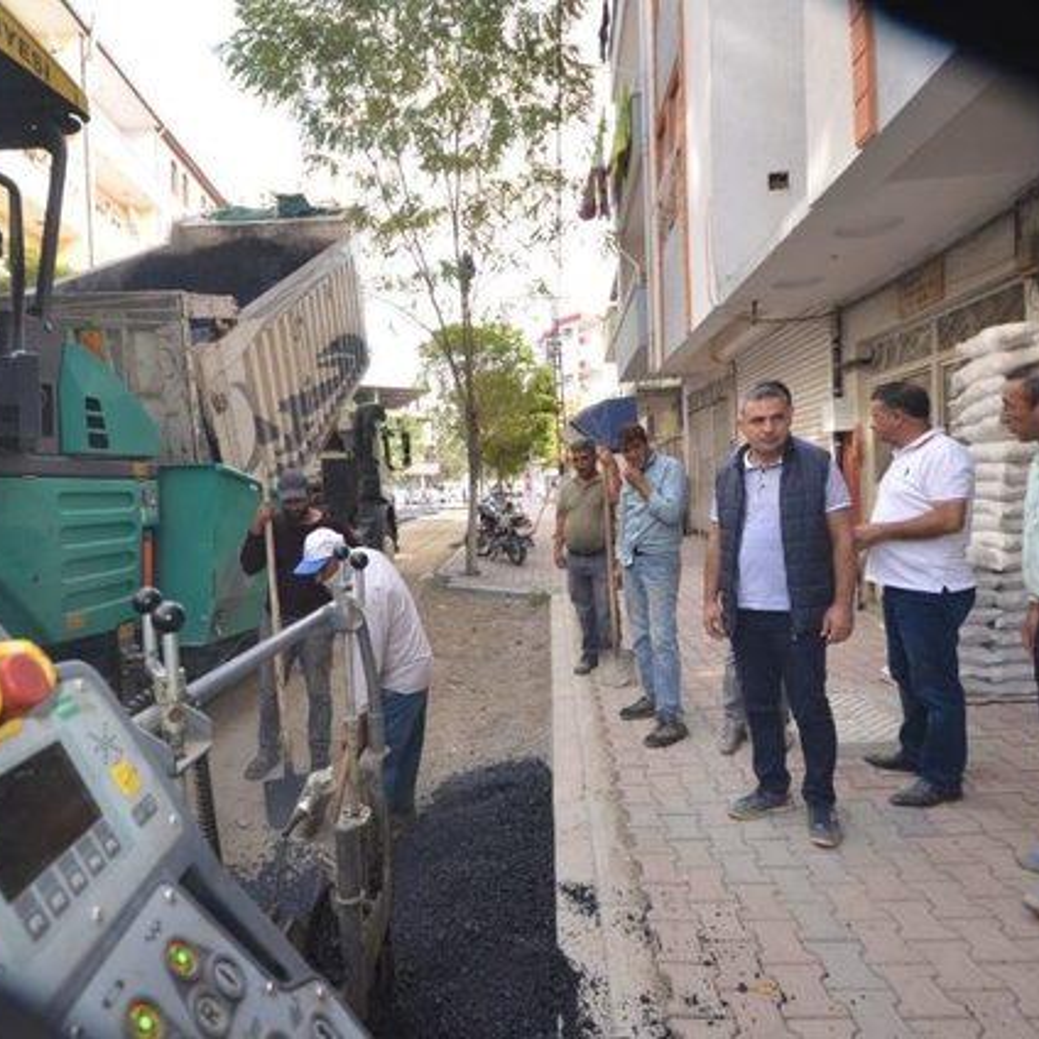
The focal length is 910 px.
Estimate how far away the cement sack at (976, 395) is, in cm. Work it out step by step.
Edges: (950, 403), (1005, 381)
Actual size ≈ 32.6 cm
Apparent size = √((1005 - 950)² + (403 - 381)²) = 59 px
Distance = focal length × actual size / apparent size = 910 × 32.6 / 59 = 502.8 cm
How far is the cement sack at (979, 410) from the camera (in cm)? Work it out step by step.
Edges: (952, 420), (1001, 404)
Actual size ≈ 27.8 cm
Apparent size = √((1001 - 952)² + (420 - 404)²) = 52 px
Distance = focal length × actual size / apparent size = 910 × 27.8 / 52 = 486.5 cm
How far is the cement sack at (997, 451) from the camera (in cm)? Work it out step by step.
Edges: (969, 451), (1033, 452)
Actual size ≈ 33.2 cm
Apparent size = √((1033 - 969)² + (452 - 451)²) = 64 px
Distance = focal length × actual size / apparent size = 910 × 33.2 / 64 = 472.1 cm
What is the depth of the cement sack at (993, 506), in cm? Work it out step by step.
Edges: (971, 506), (1021, 513)
Actual size ≈ 27.2 cm
Apparent size = √((1021 - 971)² + (513 - 506)²) = 50 px
Distance = focal length × actual size / apparent size = 910 × 27.2 / 50 = 495.0 cm
